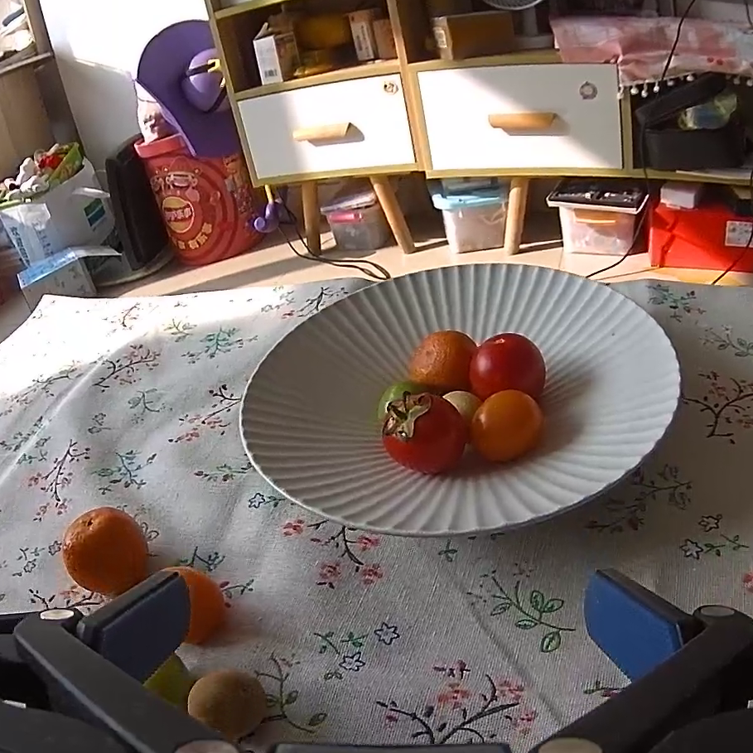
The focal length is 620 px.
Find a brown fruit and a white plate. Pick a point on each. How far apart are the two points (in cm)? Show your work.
Brown fruit: pixel (228, 701), depth ~ 19.4 cm
White plate: pixel (311, 435), depth ~ 29.7 cm
Difference across the image ~ 9.3 cm
Depth difference = 29.7 - 19.4 = 10.3 cm
Total distance = sqrt(difference across the image**2 + depth difference**2) = sqrt(9.3**2 + 10.3**2) = 13.9 cm
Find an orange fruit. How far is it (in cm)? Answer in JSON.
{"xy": [103, 547], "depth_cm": 25.8}
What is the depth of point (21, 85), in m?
1.43
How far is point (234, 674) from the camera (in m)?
0.20
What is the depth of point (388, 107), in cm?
104.4
